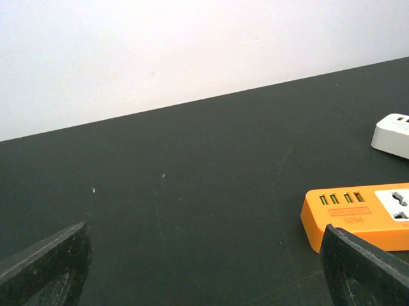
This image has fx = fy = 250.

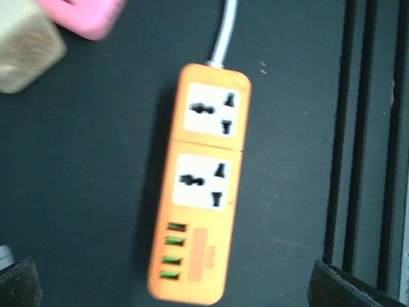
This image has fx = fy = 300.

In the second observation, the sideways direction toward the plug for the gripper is left.
